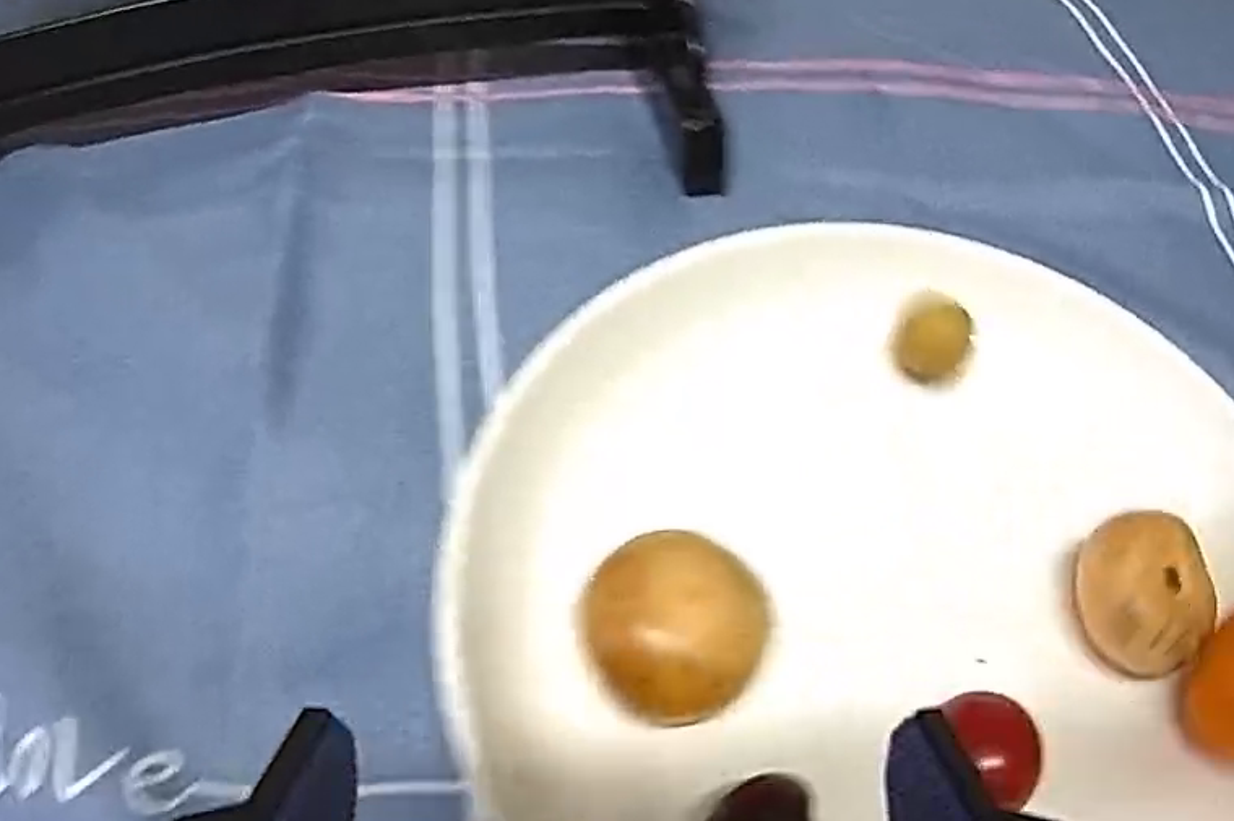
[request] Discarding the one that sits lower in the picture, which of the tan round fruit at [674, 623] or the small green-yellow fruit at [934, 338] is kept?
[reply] the small green-yellow fruit
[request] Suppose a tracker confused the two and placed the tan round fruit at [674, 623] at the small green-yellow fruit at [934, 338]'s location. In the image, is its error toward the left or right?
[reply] right
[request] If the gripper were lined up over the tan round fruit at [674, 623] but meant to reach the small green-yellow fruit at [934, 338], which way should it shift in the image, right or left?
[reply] right
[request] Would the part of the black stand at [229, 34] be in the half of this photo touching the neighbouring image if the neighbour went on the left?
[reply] yes
